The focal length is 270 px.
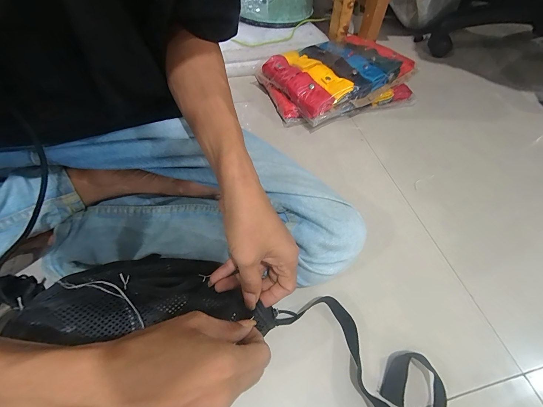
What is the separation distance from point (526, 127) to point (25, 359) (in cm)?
92.3

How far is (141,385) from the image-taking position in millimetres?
176

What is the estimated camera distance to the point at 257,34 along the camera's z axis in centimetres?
70.2

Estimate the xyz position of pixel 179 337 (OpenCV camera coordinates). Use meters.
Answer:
(-0.067, 0.097, 0.196)

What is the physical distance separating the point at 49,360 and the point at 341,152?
0.504 metres

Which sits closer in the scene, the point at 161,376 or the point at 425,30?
the point at 161,376

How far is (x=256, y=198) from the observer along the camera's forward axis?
24.6cm

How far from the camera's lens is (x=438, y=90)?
2.399 ft

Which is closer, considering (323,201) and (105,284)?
(105,284)

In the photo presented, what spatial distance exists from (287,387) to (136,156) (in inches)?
12.39

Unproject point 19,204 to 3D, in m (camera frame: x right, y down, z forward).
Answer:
(-0.293, 0.001, 0.313)

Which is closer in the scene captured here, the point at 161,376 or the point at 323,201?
the point at 161,376

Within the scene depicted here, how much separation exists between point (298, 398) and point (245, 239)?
186mm

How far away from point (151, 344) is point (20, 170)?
303 mm

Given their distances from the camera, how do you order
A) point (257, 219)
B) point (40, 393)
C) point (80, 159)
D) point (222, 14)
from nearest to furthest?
point (40, 393) → point (257, 219) → point (222, 14) → point (80, 159)

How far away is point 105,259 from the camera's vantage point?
333mm

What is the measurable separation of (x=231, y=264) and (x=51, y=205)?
0.233m

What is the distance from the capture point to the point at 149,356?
18.3cm

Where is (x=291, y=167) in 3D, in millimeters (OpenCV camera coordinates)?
(25, -44, 336)

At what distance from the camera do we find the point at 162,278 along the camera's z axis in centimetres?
27.9

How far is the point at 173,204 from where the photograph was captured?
0.331 metres

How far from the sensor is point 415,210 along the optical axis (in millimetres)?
451

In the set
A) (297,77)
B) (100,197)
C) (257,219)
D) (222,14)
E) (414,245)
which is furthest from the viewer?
(297,77)
